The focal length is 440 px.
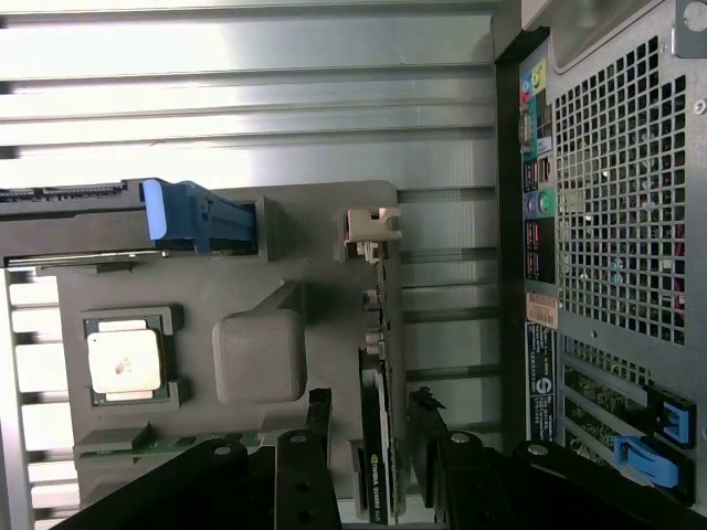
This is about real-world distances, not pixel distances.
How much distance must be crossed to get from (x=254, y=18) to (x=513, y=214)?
205 mm

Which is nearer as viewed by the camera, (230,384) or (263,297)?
(230,384)

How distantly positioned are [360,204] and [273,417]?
0.490 ft

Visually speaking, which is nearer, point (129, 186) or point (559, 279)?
point (129, 186)

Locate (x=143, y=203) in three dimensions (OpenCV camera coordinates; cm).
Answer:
(-6.1, -1.9, 12.6)

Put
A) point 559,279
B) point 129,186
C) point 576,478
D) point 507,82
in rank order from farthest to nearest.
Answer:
point 507,82, point 559,279, point 129,186, point 576,478

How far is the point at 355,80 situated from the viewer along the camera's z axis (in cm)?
27.9

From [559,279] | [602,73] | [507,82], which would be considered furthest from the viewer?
[507,82]

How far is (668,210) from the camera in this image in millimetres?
156

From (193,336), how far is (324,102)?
0.17m

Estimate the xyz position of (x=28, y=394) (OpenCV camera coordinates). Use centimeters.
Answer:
(-21.6, 8.3, 28.7)

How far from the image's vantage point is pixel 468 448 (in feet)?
0.32

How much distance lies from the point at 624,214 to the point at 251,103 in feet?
0.72

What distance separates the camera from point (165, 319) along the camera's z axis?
0.26m

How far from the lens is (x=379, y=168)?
11.15 inches

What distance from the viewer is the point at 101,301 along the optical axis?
271 millimetres

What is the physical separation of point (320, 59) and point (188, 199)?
0.620 feet

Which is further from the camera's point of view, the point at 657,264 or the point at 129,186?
the point at 657,264

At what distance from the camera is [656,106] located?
0.16m

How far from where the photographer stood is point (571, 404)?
259 mm

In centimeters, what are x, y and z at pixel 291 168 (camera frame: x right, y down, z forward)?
(-4.0, -6.6, 28.1)

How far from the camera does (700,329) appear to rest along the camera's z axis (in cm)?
14.1

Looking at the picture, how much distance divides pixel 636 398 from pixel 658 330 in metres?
0.03
